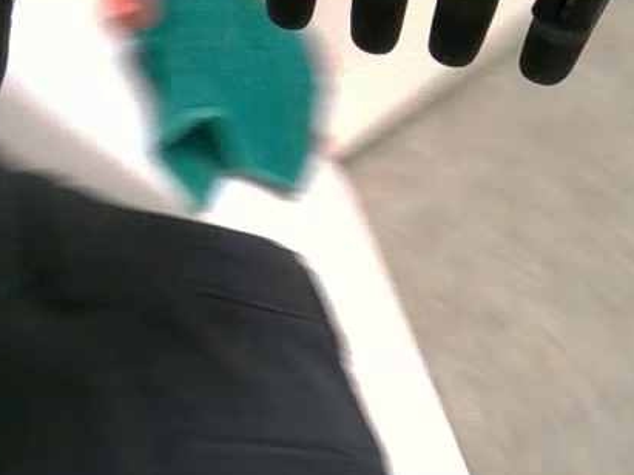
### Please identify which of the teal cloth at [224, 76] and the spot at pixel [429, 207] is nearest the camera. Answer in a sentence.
It's the teal cloth at [224, 76].

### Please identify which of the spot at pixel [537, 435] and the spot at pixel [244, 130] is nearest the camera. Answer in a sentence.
It's the spot at pixel [244, 130].

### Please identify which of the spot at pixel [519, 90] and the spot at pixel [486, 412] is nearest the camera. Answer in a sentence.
It's the spot at pixel [486, 412].

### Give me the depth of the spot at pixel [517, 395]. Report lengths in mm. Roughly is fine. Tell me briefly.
667 mm from the camera.

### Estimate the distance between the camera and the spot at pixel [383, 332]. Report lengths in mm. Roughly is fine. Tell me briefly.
Estimated at 670 mm.

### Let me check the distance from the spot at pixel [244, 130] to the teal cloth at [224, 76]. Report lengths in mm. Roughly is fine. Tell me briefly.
About 53 mm apart.

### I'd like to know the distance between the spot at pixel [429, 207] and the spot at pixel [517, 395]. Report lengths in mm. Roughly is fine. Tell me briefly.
About 282 mm apart.

